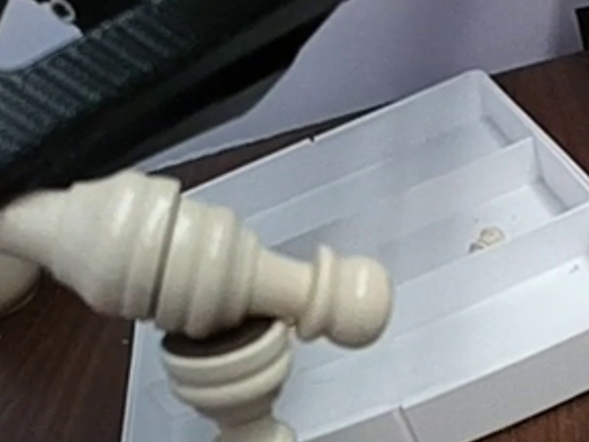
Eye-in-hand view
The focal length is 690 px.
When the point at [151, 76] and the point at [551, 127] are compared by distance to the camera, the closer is the point at [151, 76].
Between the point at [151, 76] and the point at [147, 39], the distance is 0.5 cm.
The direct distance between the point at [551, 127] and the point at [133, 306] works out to 44.6 cm.
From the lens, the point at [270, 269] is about 7.8 cm away.
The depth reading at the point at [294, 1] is 9.1 cm.
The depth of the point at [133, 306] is 7.4 cm.
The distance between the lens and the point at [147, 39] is 8.1 cm.
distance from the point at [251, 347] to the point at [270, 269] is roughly 0.9 cm
